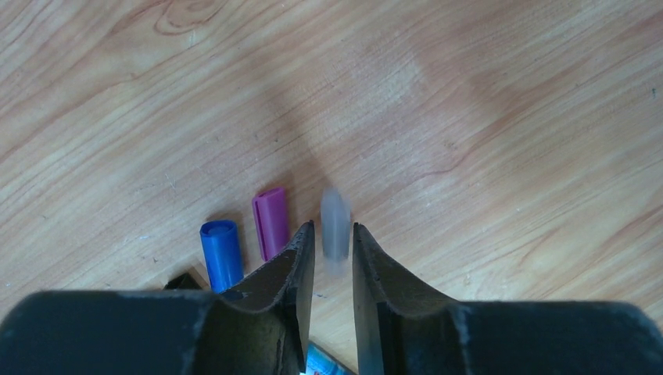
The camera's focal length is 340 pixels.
Laterally, the purple cap at pixel (270, 210) lies away from the gripper tips by 3 cm left.
The sideways correction needed to align the end effector with the blue cap at pixel (220, 238) is 5 cm left.
